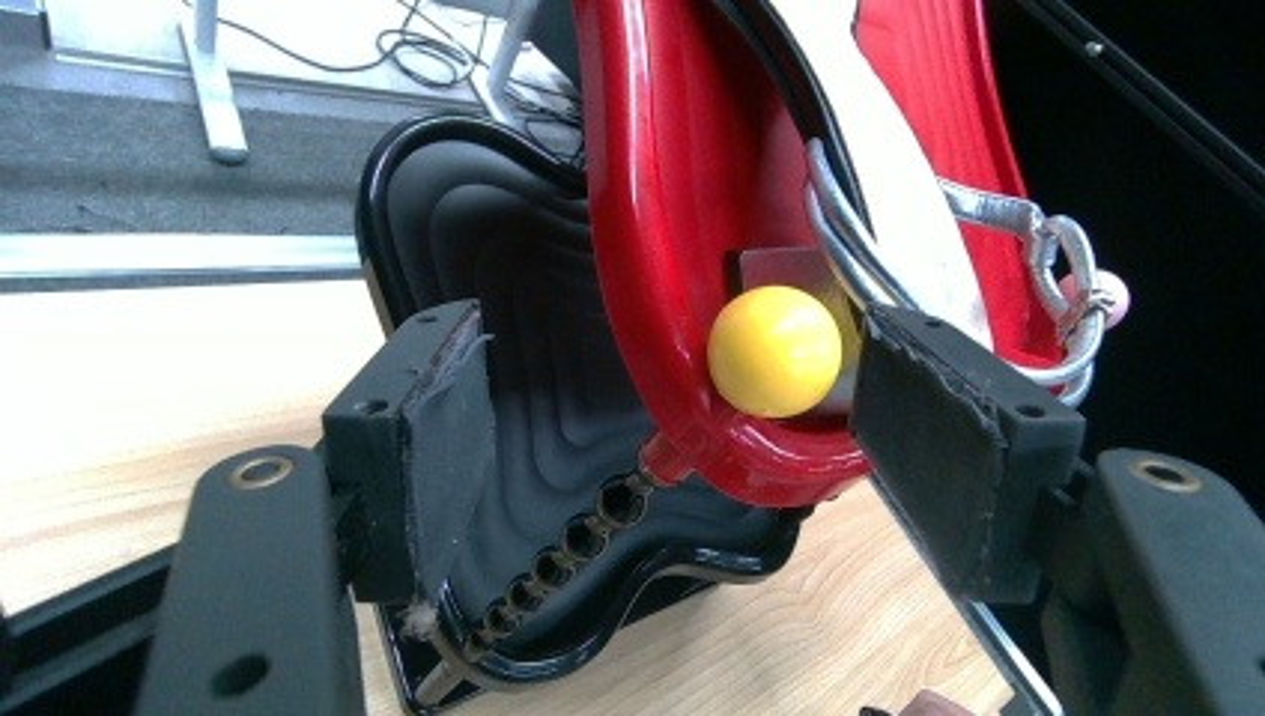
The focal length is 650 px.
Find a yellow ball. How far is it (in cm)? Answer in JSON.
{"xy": [774, 347], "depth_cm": 14.6}
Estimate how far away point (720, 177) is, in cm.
19.6
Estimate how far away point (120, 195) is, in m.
1.195
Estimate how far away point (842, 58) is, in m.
0.182
